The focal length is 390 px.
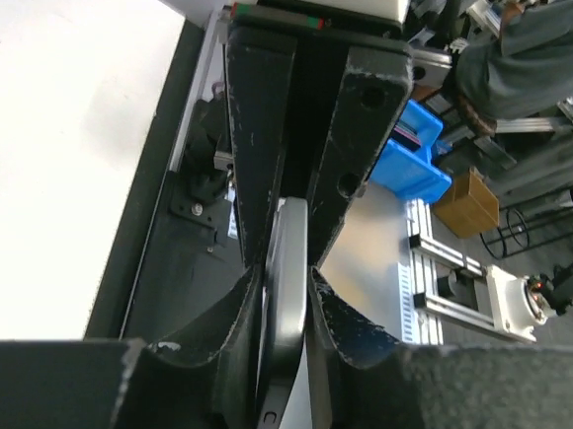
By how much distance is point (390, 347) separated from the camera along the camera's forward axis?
0.072 m

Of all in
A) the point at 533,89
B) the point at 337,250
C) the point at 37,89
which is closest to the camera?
the point at 37,89

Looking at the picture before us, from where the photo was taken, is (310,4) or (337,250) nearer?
(310,4)

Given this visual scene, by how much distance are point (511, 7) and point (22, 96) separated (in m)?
1.685

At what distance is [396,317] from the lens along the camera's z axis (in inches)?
27.09

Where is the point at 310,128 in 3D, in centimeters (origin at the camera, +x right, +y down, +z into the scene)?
(1.0, -3.4, 15.6)

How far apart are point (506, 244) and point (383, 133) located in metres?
3.561

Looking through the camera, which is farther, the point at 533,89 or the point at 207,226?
the point at 533,89

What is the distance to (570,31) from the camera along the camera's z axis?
1.365m

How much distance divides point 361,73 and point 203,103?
1.621ft

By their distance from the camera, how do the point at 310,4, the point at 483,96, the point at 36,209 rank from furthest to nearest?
1. the point at 483,96
2. the point at 36,209
3. the point at 310,4

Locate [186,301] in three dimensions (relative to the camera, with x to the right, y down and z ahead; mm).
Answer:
(-120, 104, 458)

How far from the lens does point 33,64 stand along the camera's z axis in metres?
0.454

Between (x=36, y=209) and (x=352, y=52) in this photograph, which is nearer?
(x=352, y=52)

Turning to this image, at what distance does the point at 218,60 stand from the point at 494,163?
3.205m

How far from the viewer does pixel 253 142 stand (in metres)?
0.144

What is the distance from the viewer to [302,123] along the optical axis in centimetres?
15.6

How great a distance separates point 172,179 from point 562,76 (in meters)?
1.671

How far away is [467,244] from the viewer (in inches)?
111.56

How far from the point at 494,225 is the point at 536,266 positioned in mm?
1253

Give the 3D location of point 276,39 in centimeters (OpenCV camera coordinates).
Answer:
(-0.3, -5.5, 12.4)

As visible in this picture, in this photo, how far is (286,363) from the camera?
10.0 centimetres

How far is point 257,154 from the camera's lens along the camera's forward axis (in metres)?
0.146
